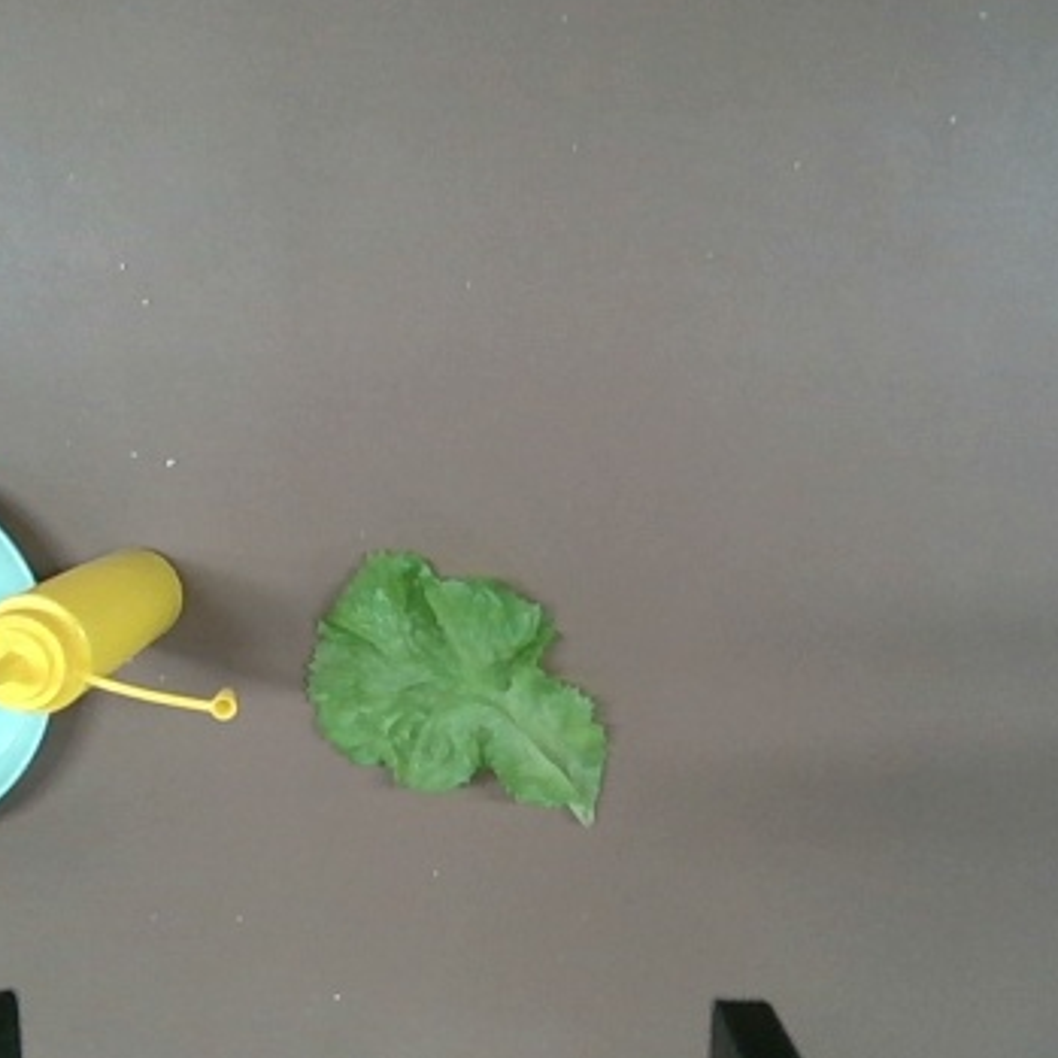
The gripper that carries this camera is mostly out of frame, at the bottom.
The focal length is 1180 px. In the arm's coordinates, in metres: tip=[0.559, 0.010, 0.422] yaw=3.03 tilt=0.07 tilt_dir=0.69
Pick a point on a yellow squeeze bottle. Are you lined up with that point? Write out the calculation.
Yellow squeeze bottle: pixel (53, 641)
Where the gripper would land: (461, 586)
Gap right in the picture ≈ -0.150 m
Gap up in the picture ≈ -0.001 m
Picture right, in the arm's axes = (cos(yaw), sin(yaw)) = (cos(3.03), sin(3.03)) = (-0.994, 0.111)
Picture up, in the arm's axes = (-sin(yaw), cos(yaw)) = (-0.111, -0.994)
Move = gap right × picture right + gap up × picture up = -0.150 × (-0.994, 0.111) + (-0.001) × (-0.111, -0.994) = (0.149, -0.016) m
Target = tip + move = (0.559, 0.010) + (0.149, -0.016) = (0.708, -0.006) m
Length of the move = √(0.149² + (-0.016)²) = 0.150 m
Lined up (within 0.02 m)? 0.150 ≥ 0.02, so no
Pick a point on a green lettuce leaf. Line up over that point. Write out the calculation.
Green lettuce leaf: pixel (435, 692)
Where the gripper would land: (461, 586)
Gap right in the picture ≈ -0.013 m
Gap up in the picture ≈ -0.053 m
Picture right, in the arm's axes = (cos(yaw), sin(yaw)) = (cos(3.03), sin(3.03)) = (-0.994, 0.111)
Picture up, in the arm's axes = (-sin(yaw), cos(yaw)) = (-0.111, -0.994)
Move = gap right × picture right + gap up × picture up = -0.013 × (-0.994, 0.111) + (-0.053) × (-0.111, -0.994) = (0.019, 0.051) m
Target = tip + move = (0.559, 0.010) + (0.019, 0.051) = (0.578, 0.061) m
Length of the move = √(0.019² + 0.051²) = 0.054 m
Lined up to begin with (within 0.02 m)? 0.054 ≥ 0.02, so no
